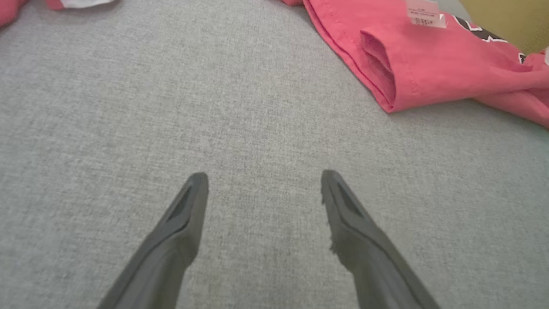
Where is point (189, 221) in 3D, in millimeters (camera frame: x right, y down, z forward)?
(-25, 20, 83)

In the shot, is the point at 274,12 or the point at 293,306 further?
the point at 274,12

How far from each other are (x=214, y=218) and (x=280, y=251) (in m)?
0.032

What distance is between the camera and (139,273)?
6.6 cm

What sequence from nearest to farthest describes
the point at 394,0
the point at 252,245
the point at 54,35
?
the point at 252,245 < the point at 54,35 < the point at 394,0

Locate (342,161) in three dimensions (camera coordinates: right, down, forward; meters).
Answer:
(0.037, 0.004, 0.160)

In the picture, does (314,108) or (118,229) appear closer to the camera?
(118,229)

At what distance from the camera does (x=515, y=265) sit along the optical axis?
6.15 inches

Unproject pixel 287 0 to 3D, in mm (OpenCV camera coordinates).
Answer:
(11, -138, 257)

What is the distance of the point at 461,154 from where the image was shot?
193mm

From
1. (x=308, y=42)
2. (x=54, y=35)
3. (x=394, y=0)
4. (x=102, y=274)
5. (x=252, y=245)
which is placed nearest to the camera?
(x=102, y=274)

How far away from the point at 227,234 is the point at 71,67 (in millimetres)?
121

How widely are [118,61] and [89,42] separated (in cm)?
2.4

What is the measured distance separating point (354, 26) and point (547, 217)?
18.9 centimetres

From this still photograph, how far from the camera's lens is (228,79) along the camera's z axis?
0.172m

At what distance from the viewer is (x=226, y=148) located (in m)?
0.143

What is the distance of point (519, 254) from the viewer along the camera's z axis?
0.161 m

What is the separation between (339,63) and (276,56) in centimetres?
5.1

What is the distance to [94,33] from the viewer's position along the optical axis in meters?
0.165

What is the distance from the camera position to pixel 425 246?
146 millimetres

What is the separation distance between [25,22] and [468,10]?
868 millimetres

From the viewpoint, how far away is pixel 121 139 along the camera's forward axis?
130 millimetres

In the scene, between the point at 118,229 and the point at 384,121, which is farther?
the point at 384,121
